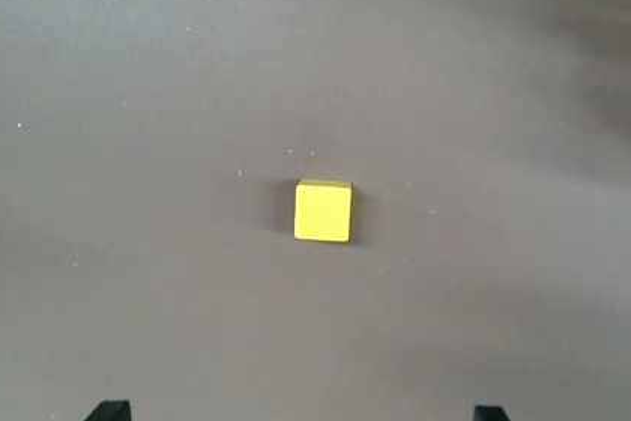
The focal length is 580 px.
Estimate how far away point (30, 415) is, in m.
0.619
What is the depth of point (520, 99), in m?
0.556
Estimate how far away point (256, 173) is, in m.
0.572
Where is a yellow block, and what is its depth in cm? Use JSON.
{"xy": [323, 202], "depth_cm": 52.8}
